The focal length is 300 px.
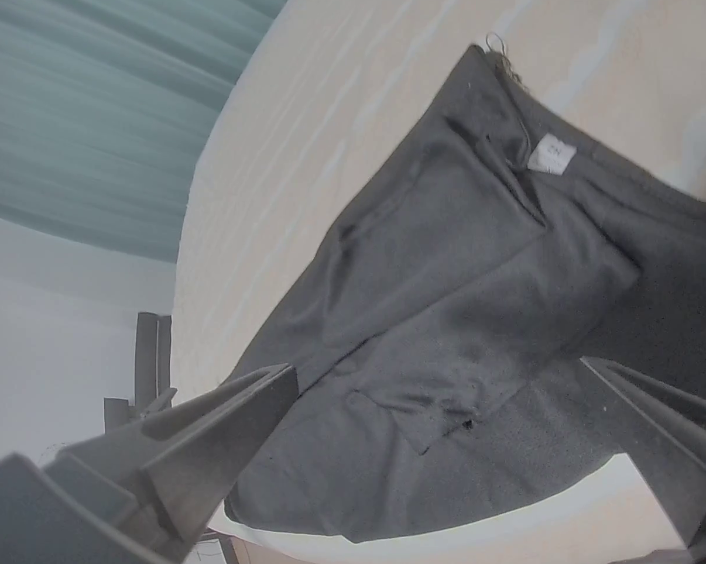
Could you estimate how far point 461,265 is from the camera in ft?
0.485

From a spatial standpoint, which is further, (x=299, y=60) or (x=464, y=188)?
(x=299, y=60)

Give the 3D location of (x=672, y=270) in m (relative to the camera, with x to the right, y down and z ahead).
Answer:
(0.112, 0.002, 0.071)

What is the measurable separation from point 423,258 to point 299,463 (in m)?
0.222

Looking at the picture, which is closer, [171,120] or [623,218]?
[623,218]

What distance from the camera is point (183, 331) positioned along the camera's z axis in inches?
34.88

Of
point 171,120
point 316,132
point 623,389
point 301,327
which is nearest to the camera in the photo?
point 623,389

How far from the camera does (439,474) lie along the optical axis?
0.497ft

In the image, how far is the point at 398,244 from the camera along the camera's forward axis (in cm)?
19.8

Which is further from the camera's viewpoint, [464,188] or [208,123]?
[208,123]

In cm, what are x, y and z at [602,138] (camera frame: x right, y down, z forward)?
(11.5, -6.3, 9.9)

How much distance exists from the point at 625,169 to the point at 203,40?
1761 millimetres

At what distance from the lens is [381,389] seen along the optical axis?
17.8 centimetres

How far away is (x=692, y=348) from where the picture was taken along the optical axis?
0.214 ft

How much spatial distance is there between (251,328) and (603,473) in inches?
15.87

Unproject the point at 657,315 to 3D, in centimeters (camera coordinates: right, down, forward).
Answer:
(10.8, 1.9, 7.7)

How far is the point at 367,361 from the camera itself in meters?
0.205

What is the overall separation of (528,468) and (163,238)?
271.3 centimetres

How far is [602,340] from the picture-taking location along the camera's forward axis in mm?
94

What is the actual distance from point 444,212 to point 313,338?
0.525 feet

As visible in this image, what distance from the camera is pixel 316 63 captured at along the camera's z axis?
39.8cm

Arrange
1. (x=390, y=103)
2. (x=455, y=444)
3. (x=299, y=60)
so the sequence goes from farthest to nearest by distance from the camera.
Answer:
(x=299, y=60), (x=390, y=103), (x=455, y=444)

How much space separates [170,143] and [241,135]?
1.292 m
